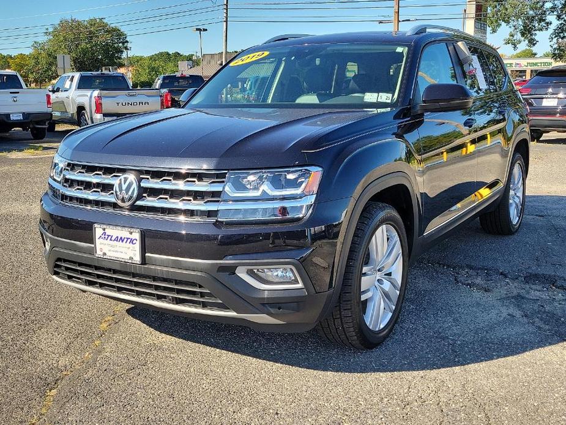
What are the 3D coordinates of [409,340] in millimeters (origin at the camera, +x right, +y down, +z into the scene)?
(744, 753, 3428)

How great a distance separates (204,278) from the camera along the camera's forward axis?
2699 millimetres

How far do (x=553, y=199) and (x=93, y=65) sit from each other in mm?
65160

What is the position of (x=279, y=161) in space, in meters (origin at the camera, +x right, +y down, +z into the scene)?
(-0.01, -0.24, 2.71)

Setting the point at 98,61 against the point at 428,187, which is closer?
the point at 428,187

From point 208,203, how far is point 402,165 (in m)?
1.24

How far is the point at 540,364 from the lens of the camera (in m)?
3.17

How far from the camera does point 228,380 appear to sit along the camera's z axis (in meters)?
2.96

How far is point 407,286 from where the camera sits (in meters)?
4.34

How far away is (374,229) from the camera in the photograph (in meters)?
3.05

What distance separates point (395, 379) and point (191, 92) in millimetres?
3077

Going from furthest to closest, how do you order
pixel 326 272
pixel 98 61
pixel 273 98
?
pixel 98 61 > pixel 273 98 > pixel 326 272

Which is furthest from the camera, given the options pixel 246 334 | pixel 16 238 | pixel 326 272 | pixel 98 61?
pixel 98 61

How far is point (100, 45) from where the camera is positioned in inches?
2581

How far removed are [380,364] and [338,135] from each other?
1248 mm

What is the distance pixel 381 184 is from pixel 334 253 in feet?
1.84

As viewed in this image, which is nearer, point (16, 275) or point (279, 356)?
point (279, 356)

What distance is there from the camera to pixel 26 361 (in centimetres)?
313

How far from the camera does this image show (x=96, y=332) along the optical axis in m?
3.51

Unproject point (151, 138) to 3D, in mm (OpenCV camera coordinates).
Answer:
(-701, -396, 3107)

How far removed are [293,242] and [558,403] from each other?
1486 millimetres

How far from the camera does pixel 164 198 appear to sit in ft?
9.20

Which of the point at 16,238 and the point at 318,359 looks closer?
the point at 318,359
